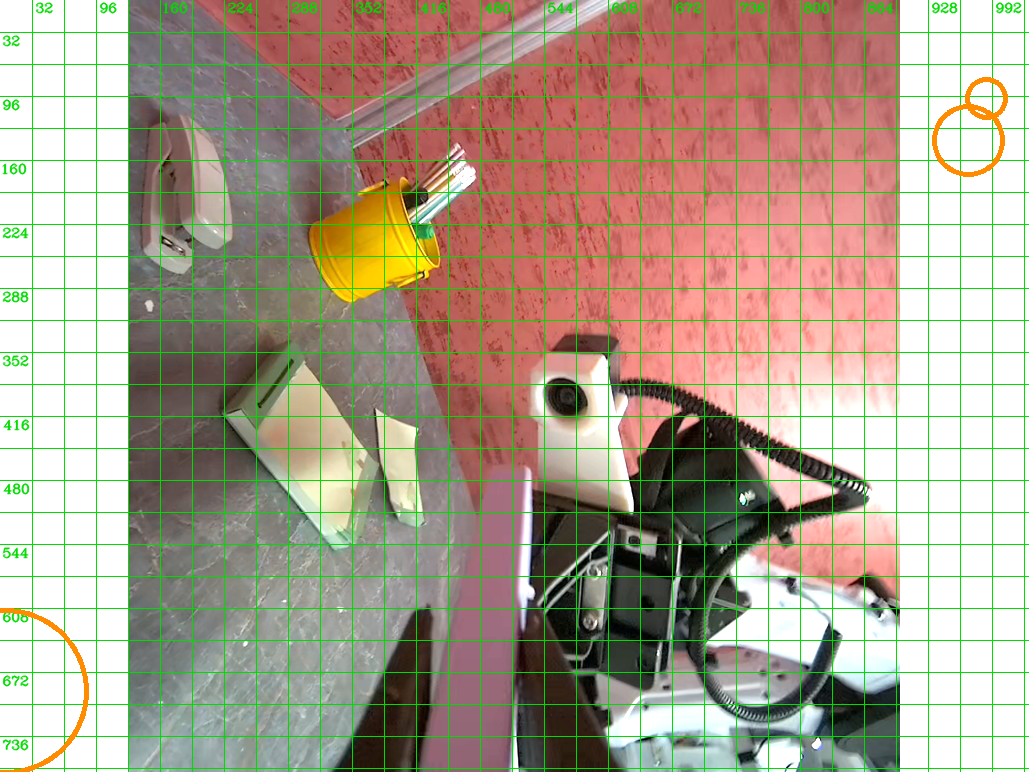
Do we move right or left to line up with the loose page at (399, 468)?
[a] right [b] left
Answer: [b] left
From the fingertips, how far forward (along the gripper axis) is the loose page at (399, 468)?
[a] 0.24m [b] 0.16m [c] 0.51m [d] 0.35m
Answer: [d] 0.35m
